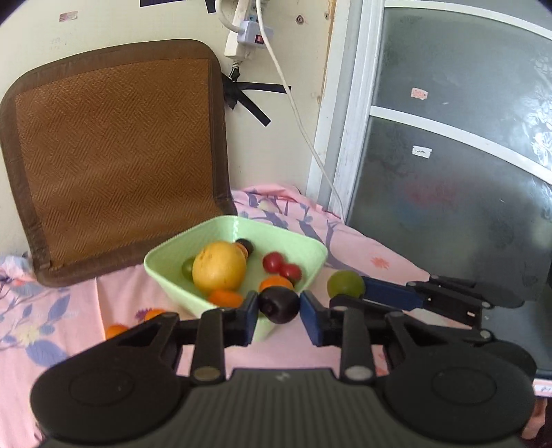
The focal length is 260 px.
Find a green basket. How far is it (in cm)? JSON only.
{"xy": [164, 262], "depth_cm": 28.2}
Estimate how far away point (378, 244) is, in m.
0.456
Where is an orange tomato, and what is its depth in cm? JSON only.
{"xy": [221, 297], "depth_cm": 23.7}
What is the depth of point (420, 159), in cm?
44.1
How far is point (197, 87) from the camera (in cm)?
35.1
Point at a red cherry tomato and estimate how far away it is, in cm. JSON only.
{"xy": [273, 260], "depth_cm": 32.9}
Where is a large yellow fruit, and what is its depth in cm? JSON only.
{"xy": [221, 265], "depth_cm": 25.8}
